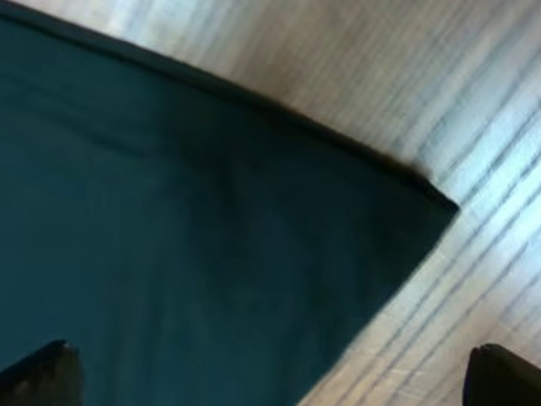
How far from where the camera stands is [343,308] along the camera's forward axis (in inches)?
7.47

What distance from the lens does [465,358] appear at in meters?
0.199

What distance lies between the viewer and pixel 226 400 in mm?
214

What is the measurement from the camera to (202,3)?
0.469 feet

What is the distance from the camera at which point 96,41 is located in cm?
14.9

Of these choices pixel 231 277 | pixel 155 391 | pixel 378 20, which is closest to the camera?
pixel 378 20

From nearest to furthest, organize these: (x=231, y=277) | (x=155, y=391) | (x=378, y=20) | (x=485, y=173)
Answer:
(x=378, y=20) → (x=485, y=173) → (x=231, y=277) → (x=155, y=391)

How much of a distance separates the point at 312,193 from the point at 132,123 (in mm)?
64

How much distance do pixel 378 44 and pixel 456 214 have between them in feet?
0.215

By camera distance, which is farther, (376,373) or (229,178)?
(376,373)

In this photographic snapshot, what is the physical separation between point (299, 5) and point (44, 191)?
0.352ft

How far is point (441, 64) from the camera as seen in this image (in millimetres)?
148

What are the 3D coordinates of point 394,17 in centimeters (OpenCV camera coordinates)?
(3.7, -5.5, 14.2)

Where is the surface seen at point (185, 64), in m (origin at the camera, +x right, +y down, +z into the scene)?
(-0.026, -0.043, 0.151)

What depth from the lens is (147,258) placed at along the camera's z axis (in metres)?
0.183

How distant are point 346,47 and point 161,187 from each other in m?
0.077

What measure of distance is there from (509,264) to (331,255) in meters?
0.065

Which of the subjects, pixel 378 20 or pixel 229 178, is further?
pixel 229 178

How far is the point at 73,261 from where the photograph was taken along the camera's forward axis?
185 mm

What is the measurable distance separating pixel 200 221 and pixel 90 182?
0.040 metres

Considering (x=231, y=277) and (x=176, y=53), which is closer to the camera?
(x=176, y=53)

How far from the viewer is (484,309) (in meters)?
0.188

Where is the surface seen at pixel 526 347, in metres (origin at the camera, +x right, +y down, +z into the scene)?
(0.102, 0.057, 0.195)
